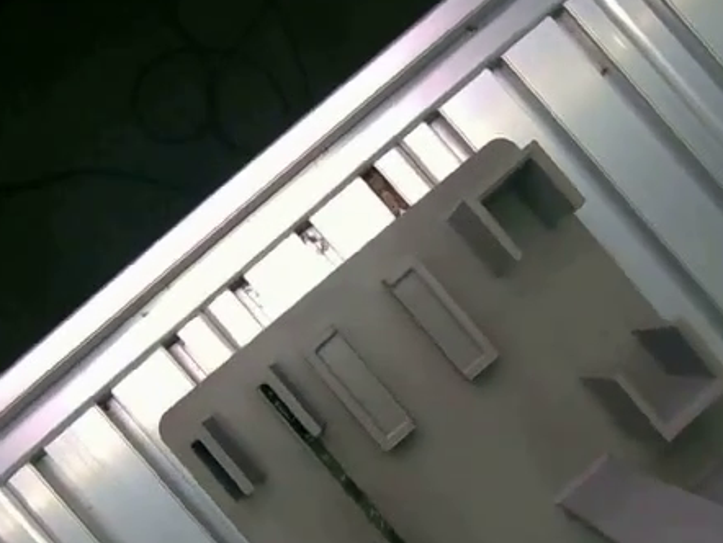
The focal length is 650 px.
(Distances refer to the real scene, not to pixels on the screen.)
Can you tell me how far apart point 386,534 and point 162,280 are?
152mm

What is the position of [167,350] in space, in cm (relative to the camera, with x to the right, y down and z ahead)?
(-8.9, 3.7, 29.6)

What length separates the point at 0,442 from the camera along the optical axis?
28.7cm

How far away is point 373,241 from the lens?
294mm

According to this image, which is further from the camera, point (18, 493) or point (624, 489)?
point (18, 493)

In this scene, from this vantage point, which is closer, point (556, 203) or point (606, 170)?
point (556, 203)

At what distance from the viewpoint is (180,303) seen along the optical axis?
297 millimetres

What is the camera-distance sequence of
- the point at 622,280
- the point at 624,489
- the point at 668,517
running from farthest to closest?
the point at 622,280, the point at 624,489, the point at 668,517

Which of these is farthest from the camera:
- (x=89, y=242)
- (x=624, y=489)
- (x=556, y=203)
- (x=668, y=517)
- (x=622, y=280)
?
(x=89, y=242)

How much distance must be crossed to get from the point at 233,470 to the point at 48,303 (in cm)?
98.3

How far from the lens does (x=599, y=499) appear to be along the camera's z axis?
0.254m

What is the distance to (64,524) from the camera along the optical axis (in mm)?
284

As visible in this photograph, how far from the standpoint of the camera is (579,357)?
0.951 feet

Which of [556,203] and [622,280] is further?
[622,280]

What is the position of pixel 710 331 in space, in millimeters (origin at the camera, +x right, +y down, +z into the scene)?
(164, 28, 301)

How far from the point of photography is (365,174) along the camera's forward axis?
309mm

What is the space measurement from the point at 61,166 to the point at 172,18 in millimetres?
323

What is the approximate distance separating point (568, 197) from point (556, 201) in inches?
0.42

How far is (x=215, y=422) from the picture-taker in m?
0.281

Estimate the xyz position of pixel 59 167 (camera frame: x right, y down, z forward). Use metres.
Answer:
(-0.523, -0.179, 1.139)

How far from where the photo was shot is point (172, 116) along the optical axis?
45.54 inches

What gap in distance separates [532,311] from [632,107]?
11.2 centimetres

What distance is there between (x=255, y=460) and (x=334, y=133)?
0.502 feet
